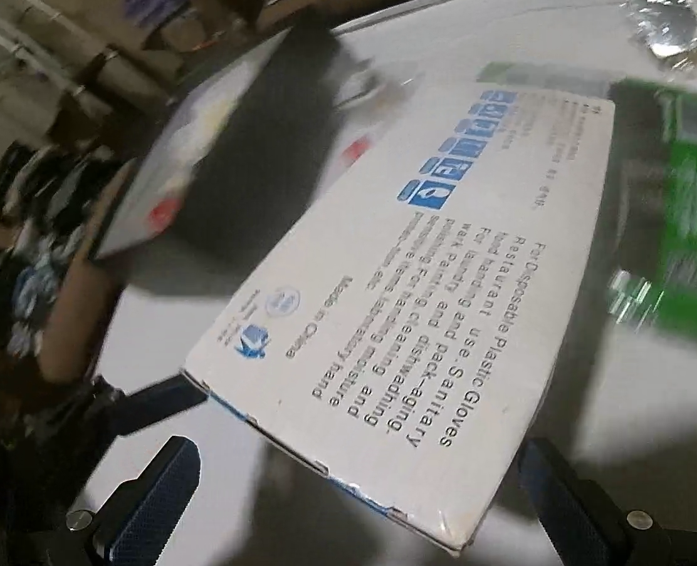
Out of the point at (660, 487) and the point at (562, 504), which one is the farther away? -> the point at (660, 487)
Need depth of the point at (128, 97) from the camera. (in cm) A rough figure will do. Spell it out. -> one hundred forty centimetres
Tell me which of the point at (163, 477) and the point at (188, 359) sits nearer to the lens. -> the point at (163, 477)
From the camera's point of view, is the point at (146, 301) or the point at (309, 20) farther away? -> the point at (146, 301)
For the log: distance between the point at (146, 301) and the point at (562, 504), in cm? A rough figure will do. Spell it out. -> fifty-seven centimetres
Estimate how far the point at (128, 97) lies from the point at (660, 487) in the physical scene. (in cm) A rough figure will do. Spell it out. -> one hundred ninety-six centimetres
